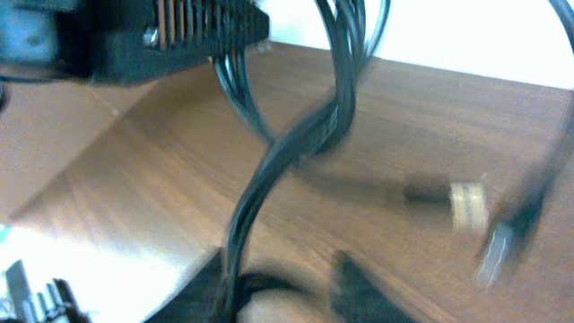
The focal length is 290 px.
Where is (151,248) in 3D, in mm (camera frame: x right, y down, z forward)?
(-249, 165, 539)

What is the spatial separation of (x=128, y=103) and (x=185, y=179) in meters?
0.438

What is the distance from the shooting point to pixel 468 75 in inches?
20.05

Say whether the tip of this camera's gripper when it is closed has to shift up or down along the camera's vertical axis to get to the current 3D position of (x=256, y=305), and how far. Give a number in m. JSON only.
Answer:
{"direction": "down", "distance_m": 0.170}

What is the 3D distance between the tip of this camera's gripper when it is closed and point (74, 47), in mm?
108

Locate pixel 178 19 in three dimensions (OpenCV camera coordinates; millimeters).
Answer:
(-46, -61, 125)

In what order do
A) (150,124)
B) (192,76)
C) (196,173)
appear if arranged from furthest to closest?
(192,76)
(150,124)
(196,173)

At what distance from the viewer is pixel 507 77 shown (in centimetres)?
47.9

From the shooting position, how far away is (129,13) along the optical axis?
11.2cm

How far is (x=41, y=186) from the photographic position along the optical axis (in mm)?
807

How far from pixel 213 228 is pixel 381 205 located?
0.946 ft

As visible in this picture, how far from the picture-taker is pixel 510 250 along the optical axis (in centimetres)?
34.1

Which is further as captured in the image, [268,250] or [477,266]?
[268,250]

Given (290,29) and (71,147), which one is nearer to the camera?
(290,29)

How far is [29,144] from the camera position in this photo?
2.466 feet

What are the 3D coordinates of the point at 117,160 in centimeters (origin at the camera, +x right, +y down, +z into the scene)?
(-43.3, 0.0, 75.2)

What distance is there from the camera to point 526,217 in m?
0.354

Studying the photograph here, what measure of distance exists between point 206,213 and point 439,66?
0.516 metres

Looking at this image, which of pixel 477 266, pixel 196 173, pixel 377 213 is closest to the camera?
pixel 477 266

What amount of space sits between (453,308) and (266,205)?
0.297m

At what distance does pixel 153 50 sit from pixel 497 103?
1.703 feet

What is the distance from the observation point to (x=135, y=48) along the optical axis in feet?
0.378

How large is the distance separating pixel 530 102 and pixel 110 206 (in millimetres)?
819

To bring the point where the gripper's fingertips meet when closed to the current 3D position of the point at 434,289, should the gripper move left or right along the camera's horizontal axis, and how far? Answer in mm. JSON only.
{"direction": "right", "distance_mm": 180}

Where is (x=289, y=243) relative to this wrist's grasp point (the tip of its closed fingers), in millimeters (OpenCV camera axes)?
(7, 93, 352)

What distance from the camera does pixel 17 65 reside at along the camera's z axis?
8.4 centimetres

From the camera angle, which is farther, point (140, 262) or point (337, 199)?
point (140, 262)
